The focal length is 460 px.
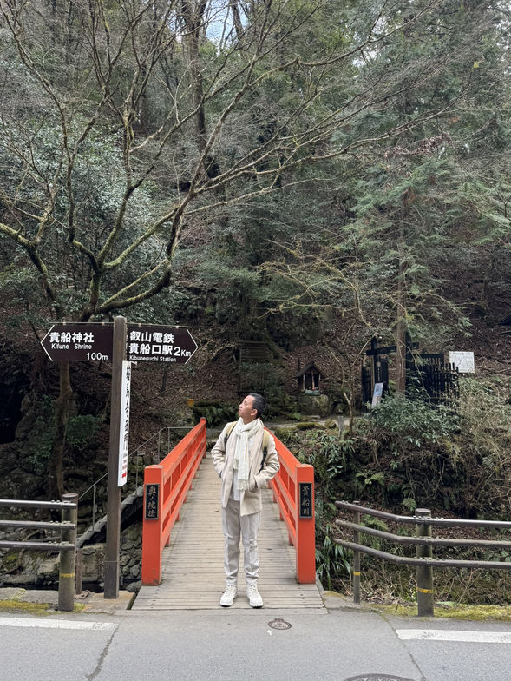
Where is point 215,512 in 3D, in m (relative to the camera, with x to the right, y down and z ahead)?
(-0.68, 2.93, 7.93)

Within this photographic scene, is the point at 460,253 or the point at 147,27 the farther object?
the point at 460,253

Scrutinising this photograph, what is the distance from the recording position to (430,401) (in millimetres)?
12121

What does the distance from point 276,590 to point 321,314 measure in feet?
44.7

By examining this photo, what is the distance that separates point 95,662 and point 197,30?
8.91 m

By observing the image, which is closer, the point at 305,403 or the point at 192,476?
the point at 192,476

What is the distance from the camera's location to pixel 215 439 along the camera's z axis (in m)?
14.3

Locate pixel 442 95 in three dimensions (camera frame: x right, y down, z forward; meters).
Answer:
(5.15, -6.77, 12.87)

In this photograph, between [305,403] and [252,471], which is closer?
[252,471]

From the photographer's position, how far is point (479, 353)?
20.0 m

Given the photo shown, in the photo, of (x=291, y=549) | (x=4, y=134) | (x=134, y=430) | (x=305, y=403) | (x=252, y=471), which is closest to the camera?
(x=252, y=471)

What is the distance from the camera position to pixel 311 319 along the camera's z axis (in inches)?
739

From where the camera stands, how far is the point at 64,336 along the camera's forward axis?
4917 mm

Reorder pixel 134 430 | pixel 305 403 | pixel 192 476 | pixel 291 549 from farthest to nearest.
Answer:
pixel 305 403 → pixel 134 430 → pixel 192 476 → pixel 291 549

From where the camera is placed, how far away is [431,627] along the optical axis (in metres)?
3.99

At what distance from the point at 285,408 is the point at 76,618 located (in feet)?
40.8

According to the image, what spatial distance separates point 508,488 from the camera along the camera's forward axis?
10213 mm

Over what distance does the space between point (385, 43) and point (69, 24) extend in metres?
7.75

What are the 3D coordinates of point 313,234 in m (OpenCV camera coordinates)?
(1.96, -3.56, 15.66)

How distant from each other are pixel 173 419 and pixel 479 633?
11.4 meters

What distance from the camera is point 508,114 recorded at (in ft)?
46.9

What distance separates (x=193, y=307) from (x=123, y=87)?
809 centimetres

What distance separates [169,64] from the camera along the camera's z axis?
41.1 ft
